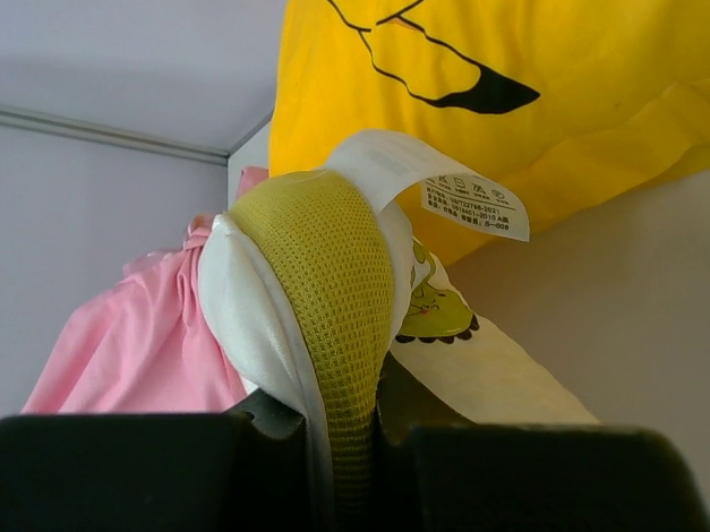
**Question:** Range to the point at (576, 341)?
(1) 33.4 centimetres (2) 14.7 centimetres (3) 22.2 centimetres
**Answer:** 1

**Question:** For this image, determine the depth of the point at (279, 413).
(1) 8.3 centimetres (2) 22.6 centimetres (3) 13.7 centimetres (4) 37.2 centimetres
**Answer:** 1

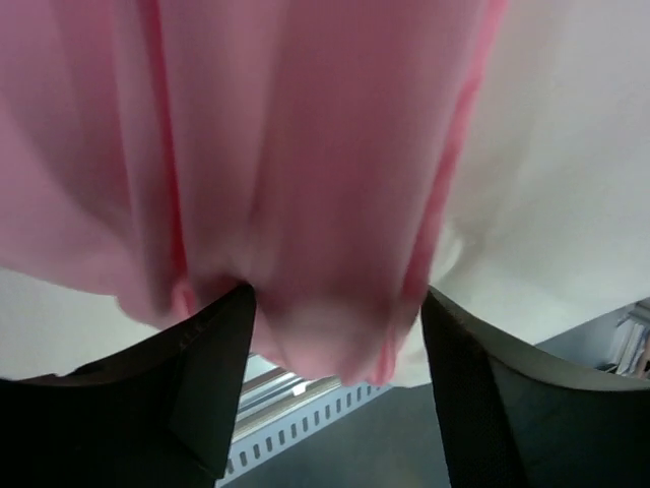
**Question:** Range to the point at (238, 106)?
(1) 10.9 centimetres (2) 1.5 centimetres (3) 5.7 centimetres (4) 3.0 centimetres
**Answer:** 1

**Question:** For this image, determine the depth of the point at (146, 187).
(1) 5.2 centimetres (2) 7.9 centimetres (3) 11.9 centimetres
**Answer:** 3

